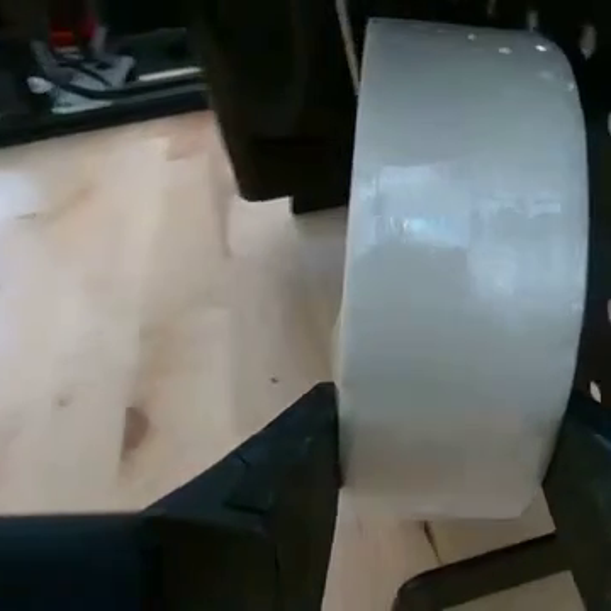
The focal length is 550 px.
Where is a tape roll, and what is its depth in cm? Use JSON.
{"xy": [460, 316], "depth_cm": 8.3}
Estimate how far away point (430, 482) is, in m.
0.09
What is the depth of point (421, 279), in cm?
8.3
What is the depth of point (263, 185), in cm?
26.2
